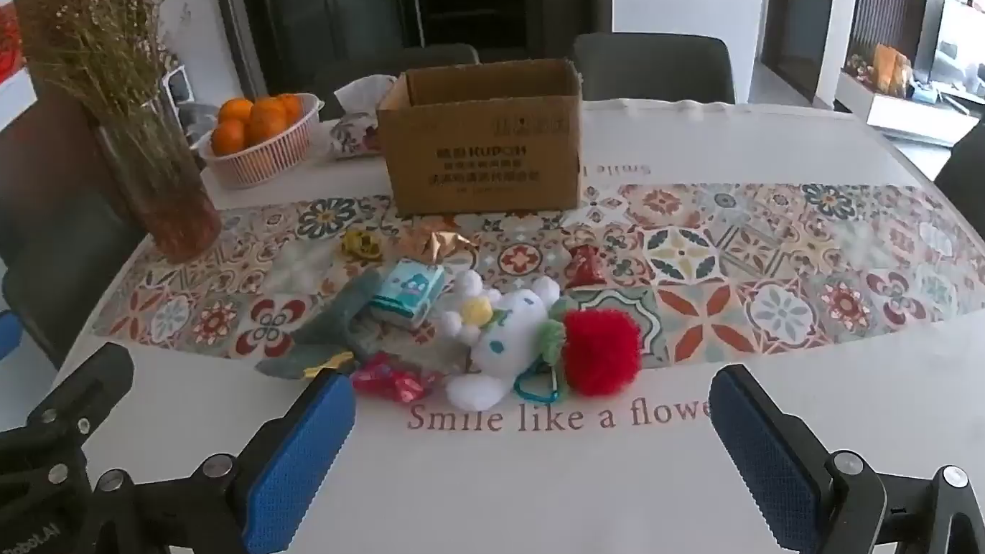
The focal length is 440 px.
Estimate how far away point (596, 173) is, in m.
0.622
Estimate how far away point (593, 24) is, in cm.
154.5
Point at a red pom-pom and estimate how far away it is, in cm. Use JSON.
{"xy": [601, 349], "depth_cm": 33.6}
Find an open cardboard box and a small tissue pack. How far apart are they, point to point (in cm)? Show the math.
Open cardboard box: pixel (485, 141), depth ≈ 49.0 cm
Small tissue pack: pixel (410, 299), depth ≈ 41.9 cm
Offset in the image plane ≈ 18.2 cm
Depth offset = 49.0 - 41.9 = 7.1 cm
Distance = √(offset in the image plane² + depth offset²) = √(18.2² + 7.1²) = 19.5 cm
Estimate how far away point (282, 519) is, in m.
0.064
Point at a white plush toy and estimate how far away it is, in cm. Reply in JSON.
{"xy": [514, 331], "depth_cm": 35.5}
